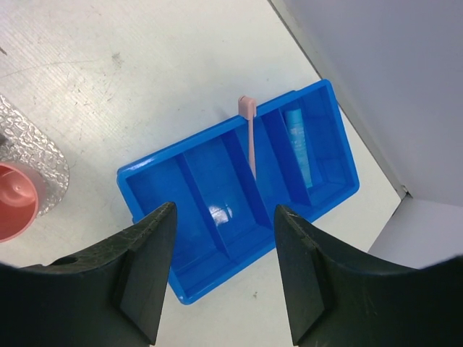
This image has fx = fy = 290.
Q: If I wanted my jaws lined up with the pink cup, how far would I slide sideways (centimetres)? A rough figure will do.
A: left by 26
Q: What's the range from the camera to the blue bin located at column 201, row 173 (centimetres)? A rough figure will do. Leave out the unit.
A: 45
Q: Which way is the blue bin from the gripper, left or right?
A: left
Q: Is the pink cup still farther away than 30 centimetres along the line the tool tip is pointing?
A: no
